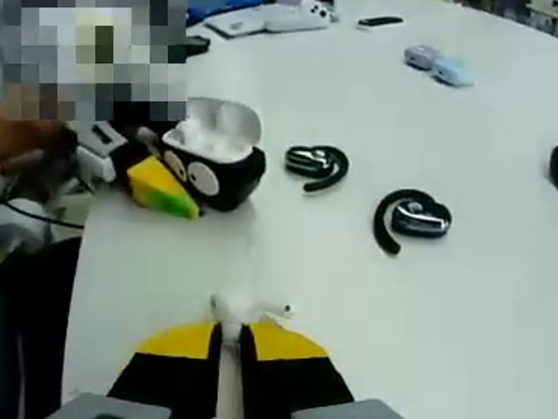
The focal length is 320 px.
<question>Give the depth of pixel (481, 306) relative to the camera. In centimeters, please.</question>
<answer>Looks like 12cm.</answer>
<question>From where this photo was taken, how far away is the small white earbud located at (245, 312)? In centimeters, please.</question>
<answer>Somewhere near 14cm.</answer>
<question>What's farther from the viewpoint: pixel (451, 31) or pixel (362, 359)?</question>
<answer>Pixel (451, 31) is deeper.</answer>
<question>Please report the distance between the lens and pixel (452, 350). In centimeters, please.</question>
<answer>Roughly 11cm.</answer>
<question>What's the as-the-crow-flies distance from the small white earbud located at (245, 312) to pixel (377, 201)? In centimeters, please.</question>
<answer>My estimate is 10cm.</answer>
